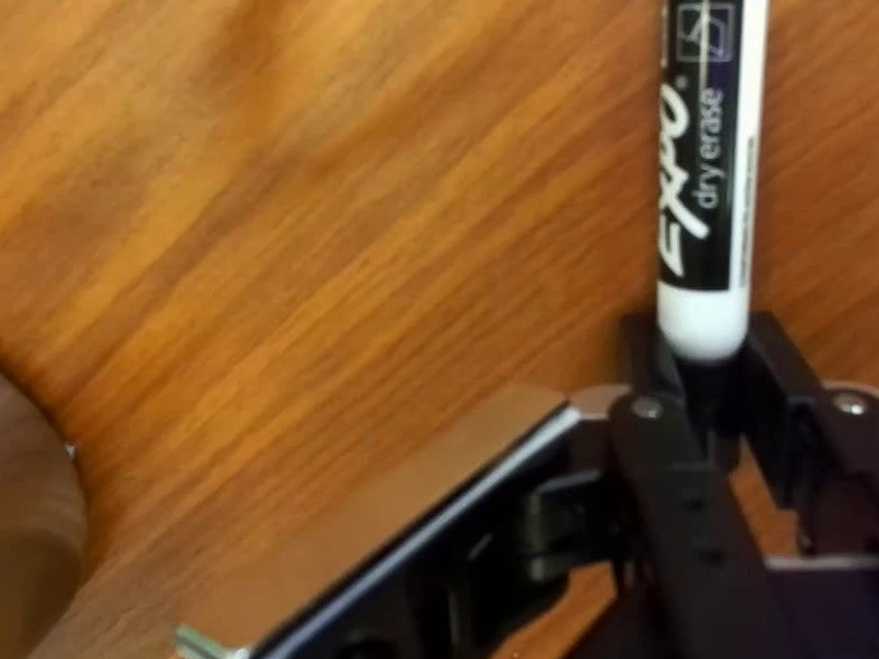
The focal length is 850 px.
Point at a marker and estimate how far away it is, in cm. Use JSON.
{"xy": [693, 180], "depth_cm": 14.5}
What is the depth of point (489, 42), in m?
0.158
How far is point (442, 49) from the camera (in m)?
0.159
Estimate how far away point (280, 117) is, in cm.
16.5
